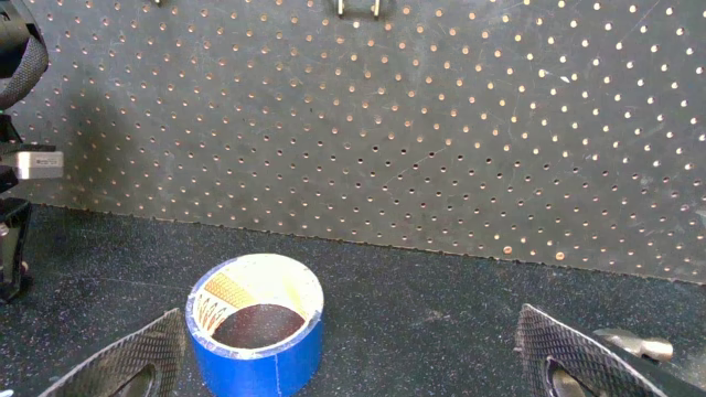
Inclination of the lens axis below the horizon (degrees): 31 deg
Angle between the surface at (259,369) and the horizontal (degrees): 87 deg
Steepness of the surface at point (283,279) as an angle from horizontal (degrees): 88 deg
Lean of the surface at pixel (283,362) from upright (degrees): 3 deg
